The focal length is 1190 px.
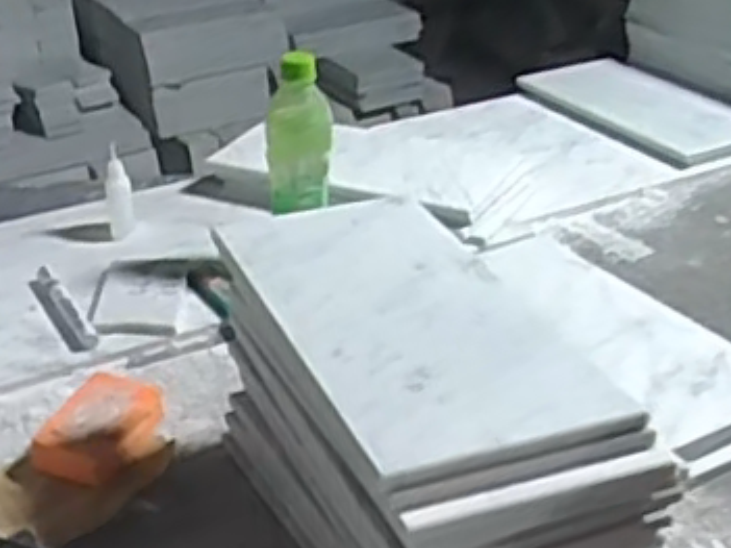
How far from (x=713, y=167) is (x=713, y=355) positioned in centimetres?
48.8

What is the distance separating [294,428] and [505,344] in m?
0.148

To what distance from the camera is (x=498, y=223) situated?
4.015ft

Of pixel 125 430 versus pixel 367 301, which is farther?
pixel 125 430

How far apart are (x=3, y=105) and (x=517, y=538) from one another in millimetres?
1775

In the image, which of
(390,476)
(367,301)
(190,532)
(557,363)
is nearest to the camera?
(390,476)

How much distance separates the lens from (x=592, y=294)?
1.038 m

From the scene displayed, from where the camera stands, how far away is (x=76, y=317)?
103.4 centimetres

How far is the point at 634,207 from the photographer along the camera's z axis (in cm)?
127.9

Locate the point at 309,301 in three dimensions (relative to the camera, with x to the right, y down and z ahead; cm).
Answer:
(-3.5, 1.7, 74.1)

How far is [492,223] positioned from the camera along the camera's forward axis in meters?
1.208

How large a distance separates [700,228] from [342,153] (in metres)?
0.382

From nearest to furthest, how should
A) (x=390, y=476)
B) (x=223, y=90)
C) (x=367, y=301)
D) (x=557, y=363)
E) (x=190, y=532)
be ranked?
(x=390, y=476), (x=557, y=363), (x=367, y=301), (x=190, y=532), (x=223, y=90)

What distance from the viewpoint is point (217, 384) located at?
0.975 m

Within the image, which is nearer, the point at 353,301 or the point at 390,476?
the point at 390,476

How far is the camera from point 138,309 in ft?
3.445

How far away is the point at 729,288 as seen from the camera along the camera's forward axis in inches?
44.57

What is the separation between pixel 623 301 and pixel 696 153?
1.350 feet

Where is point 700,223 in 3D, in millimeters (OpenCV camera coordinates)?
(347, -53, 1257)

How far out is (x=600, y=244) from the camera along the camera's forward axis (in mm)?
1215

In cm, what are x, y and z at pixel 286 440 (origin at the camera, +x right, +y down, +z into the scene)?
(-5.2, 10.8, 77.6)

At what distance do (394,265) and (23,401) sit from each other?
0.355 m

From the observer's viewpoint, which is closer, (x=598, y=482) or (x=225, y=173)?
(x=598, y=482)
